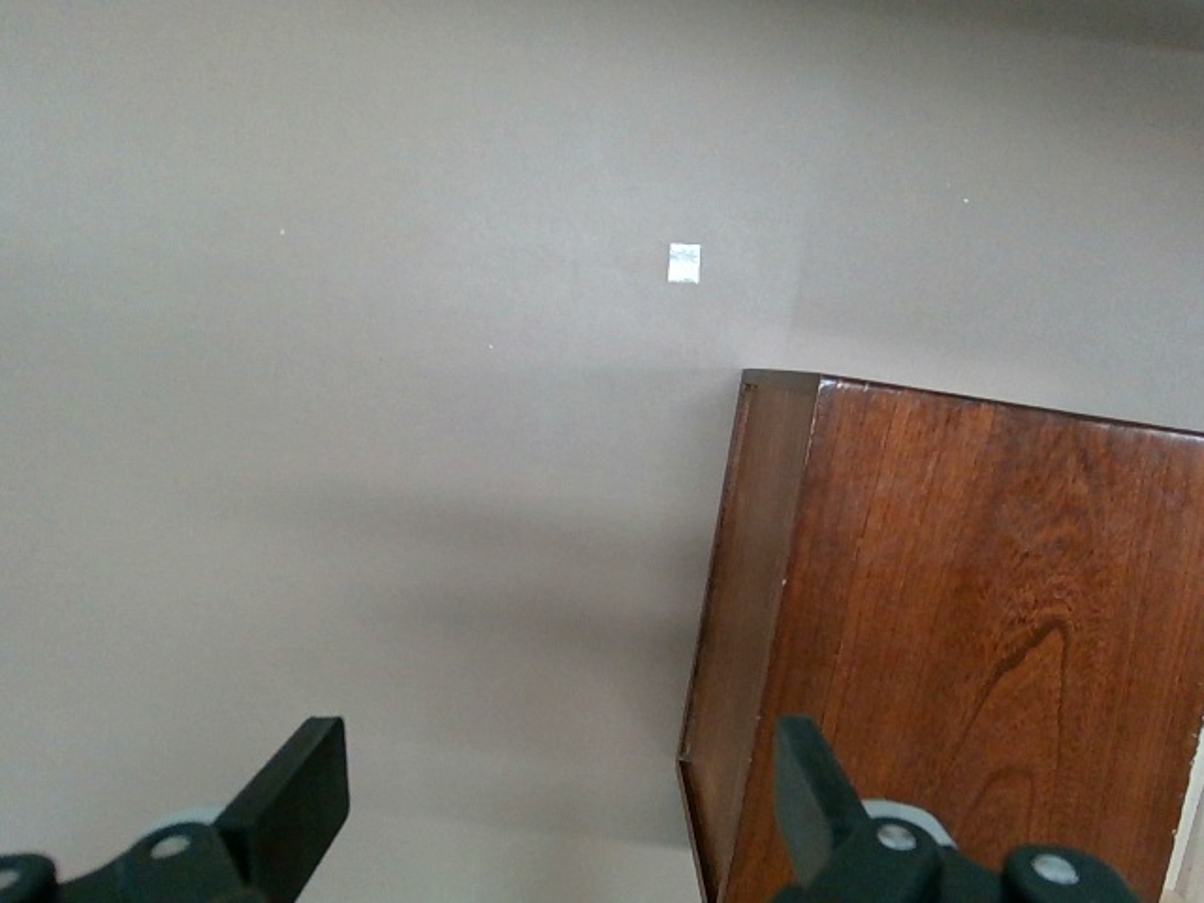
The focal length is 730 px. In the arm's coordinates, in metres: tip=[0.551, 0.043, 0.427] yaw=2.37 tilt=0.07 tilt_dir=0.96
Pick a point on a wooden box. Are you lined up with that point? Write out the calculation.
Wooden box: at (954, 578)
Where the gripper would land: (589, 454)
Gap right in the image ≈ 0.202 m
Gap up in the image ≈ -0.041 m
Image right, in the arm's axes = (cos(yaw), sin(yaw)) = (cos(2.37), sin(2.37)) = (-0.717, 0.697)
Image up, in the arm's axes = (-sin(yaw), cos(yaw)) = (-0.697, -0.717)
Move = gap right · image right + gap up · image up = 0.202 · (-0.717, 0.697) + (-0.041) · (-0.697, -0.717) = (-0.116, 0.170) m
Target = tip + move = (0.551, 0.043) + (-0.116, 0.170) = (0.435, 0.213) m
Distance to move = √((-0.116)² + 0.170²) = 0.206 m
Lined up (within 0.02 m)? 0.206 ≥ 0.02, so no
